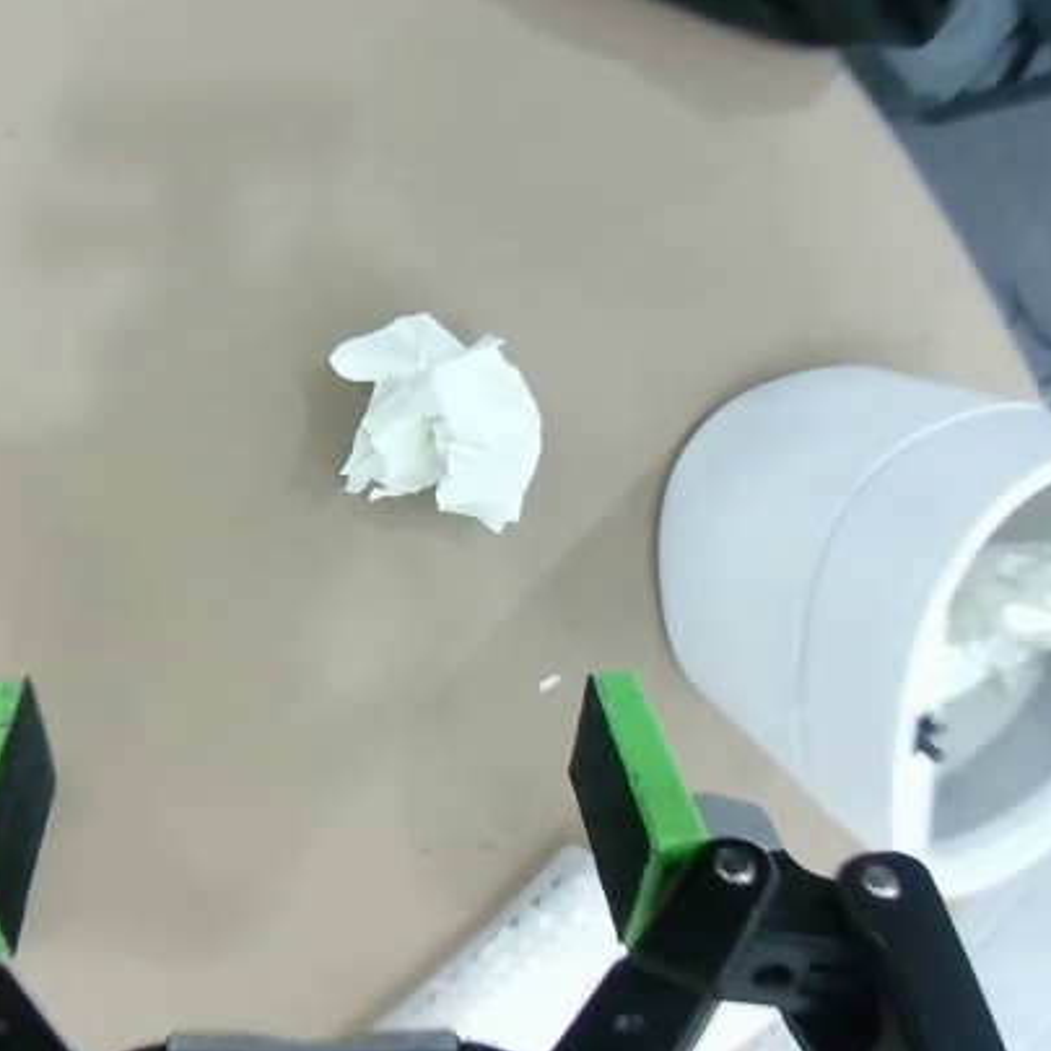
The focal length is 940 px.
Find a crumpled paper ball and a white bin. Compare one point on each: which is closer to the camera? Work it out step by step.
Crumpled paper ball: pixel (445, 424), depth ≈ 27.0 cm
White bin: pixel (834, 582), depth ≈ 22.7 cm
Depths: 22.7 < 27.0
Closer to the camera: white bin
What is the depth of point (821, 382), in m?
0.296
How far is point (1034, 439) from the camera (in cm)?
20.7
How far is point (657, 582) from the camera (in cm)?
32.8
